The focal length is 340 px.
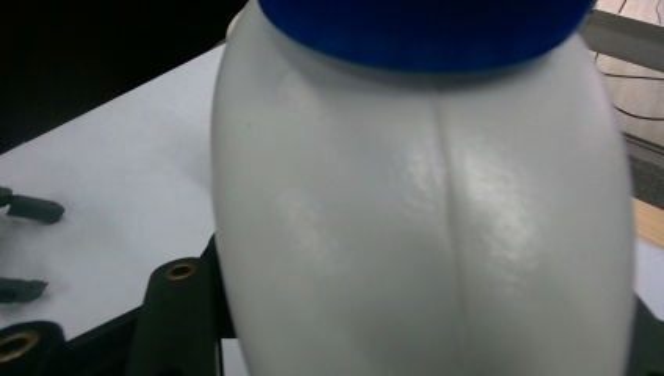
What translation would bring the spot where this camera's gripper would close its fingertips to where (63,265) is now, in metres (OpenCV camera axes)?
(-0.261, 0.067, 0.205)

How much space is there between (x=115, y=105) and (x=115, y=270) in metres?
0.263

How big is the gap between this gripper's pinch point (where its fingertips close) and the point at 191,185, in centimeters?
31.5

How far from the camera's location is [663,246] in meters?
0.353

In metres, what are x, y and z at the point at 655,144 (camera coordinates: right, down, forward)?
(1.295, -0.170, 1.353)

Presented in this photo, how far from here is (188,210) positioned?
0.359 metres

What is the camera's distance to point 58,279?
1.016ft

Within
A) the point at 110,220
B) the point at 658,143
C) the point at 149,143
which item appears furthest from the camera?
the point at 658,143

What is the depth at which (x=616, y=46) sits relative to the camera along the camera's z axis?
4.272ft

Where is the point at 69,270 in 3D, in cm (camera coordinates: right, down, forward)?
(-24.4, 7.7, 31.5)

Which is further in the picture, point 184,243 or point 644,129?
point 644,129

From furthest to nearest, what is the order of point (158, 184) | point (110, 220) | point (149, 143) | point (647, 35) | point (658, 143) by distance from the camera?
point (658, 143), point (647, 35), point (149, 143), point (158, 184), point (110, 220)

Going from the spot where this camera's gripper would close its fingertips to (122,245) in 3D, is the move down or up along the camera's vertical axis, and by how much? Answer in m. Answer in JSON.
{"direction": "down", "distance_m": 0.050}

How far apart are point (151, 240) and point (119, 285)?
49mm

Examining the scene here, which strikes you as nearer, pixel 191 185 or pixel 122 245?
pixel 122 245

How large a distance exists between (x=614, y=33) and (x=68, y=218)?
5.733 ft

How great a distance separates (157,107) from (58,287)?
0.259 meters

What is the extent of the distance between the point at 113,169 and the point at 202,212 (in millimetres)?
131

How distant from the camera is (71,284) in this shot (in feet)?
1.008

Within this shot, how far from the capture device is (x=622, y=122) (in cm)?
144.3

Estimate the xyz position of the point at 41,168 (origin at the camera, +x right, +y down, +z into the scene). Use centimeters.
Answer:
(-33.8, -2.2, 39.4)

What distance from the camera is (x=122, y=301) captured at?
0.298 metres

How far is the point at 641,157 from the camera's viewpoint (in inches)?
51.60

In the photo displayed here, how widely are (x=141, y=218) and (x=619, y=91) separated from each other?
6.688 feet

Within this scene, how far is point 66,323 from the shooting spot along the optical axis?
28.5cm

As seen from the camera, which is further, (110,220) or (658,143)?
(658,143)

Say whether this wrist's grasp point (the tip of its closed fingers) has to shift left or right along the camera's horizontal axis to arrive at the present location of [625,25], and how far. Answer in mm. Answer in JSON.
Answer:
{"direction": "right", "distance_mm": 1087}
